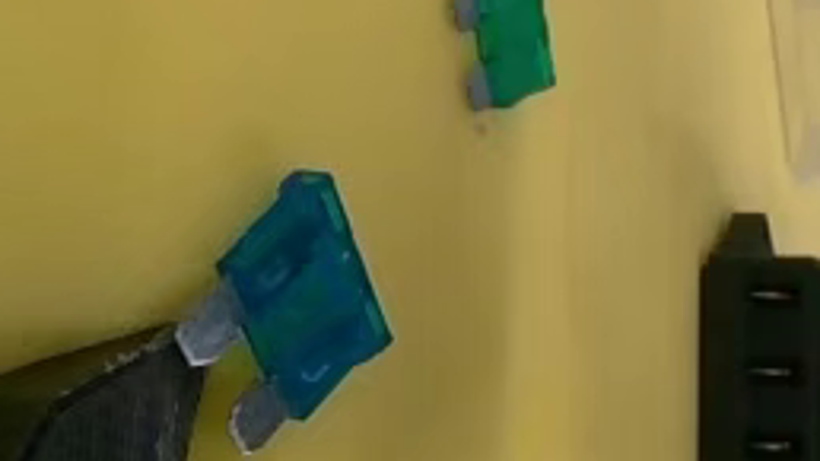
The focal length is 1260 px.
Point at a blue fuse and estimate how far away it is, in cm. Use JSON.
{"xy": [297, 297], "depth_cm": 10.5}
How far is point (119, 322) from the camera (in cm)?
9.3
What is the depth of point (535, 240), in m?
0.165
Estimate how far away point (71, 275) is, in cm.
8.9
